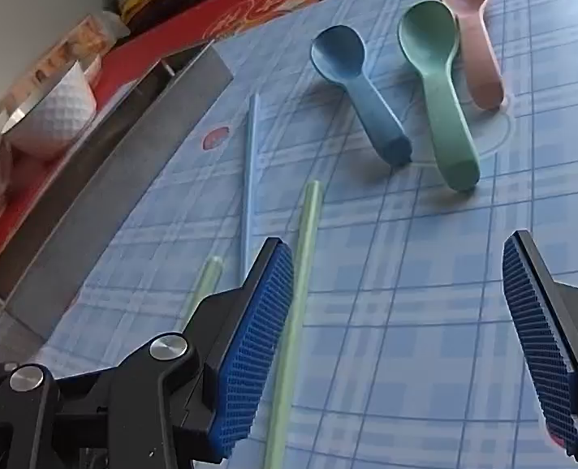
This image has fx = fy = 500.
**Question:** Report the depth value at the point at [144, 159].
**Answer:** 36.4 cm.

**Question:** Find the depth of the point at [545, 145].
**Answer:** 18.1 cm.

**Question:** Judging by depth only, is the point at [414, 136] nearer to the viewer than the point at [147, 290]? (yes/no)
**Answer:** Yes.

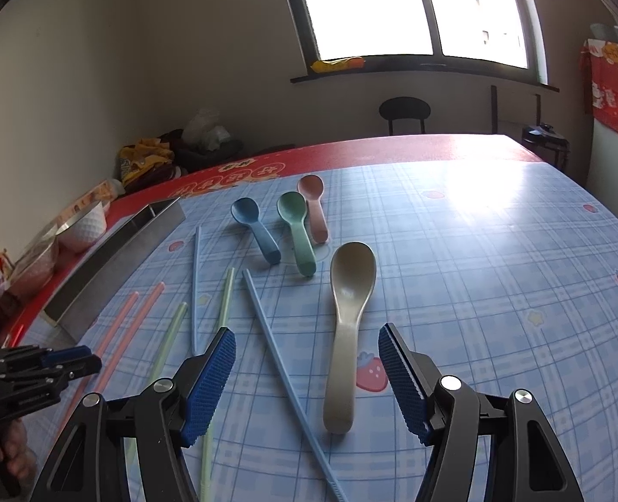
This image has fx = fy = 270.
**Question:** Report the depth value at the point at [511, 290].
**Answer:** 16.6 cm.

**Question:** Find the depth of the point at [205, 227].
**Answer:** 36.2 cm.

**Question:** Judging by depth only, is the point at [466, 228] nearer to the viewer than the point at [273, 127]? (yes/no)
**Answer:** Yes.

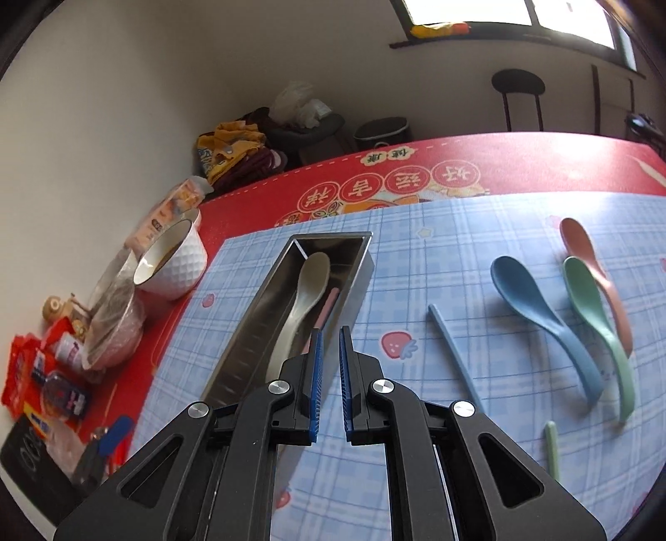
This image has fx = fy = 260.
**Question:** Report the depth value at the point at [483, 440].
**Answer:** 5.3 cm.

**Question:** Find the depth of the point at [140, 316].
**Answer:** 33.6 cm.

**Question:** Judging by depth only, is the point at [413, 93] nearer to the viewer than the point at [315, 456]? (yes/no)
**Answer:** No.

